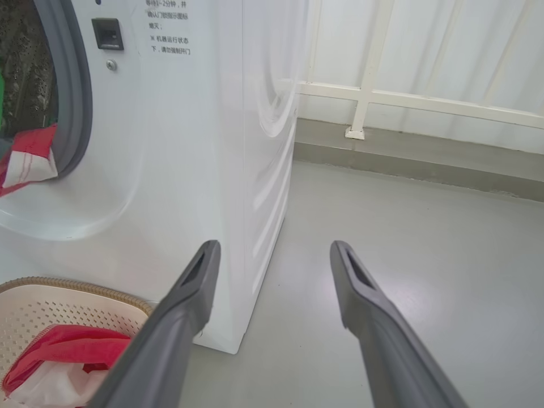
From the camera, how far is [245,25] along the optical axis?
0.647 feet

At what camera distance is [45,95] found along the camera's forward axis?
25.6cm

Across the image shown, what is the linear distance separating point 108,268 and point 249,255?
177 mm

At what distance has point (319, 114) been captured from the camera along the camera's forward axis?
1.006 m

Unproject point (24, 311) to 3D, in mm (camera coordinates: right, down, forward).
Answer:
(-361, 157, 383)

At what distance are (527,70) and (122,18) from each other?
44.07 inches

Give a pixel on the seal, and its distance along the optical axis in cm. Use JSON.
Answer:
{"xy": [79, 121], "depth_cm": 24.1}

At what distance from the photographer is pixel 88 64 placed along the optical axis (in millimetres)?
210

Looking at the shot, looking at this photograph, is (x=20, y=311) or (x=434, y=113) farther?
(x=434, y=113)

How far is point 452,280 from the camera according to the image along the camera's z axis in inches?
23.09

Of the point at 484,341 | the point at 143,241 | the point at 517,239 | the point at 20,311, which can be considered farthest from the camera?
the point at 517,239

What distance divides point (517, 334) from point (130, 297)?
0.649 metres

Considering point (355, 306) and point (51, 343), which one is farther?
point (51, 343)

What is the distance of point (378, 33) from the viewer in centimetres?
77.5

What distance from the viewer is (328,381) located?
0.416 meters

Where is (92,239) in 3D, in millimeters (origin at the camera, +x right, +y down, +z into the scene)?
(-208, 41, 314)

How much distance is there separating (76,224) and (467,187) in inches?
40.35

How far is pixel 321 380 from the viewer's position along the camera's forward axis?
417 mm
